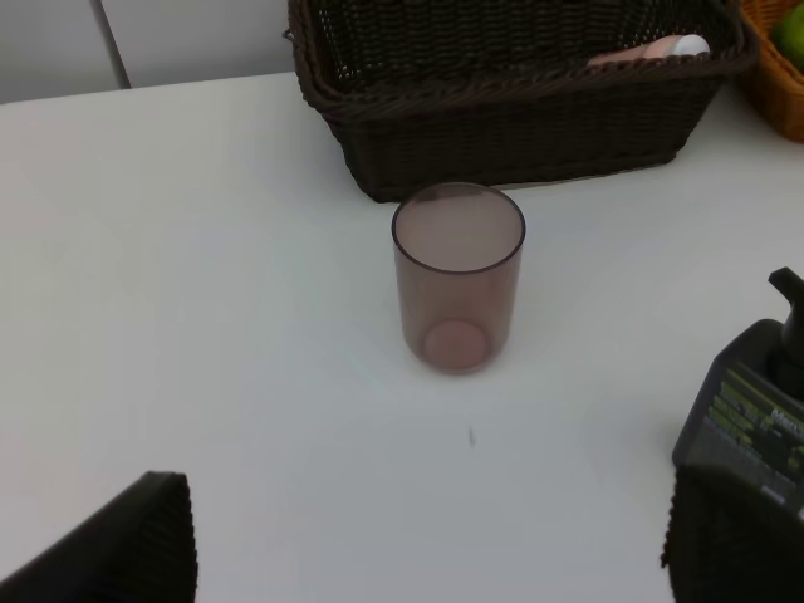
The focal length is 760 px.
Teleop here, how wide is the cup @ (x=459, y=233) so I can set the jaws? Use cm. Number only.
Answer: 6.4
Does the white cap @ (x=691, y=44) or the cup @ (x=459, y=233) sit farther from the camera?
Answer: white cap
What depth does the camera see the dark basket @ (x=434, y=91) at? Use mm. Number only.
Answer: 467
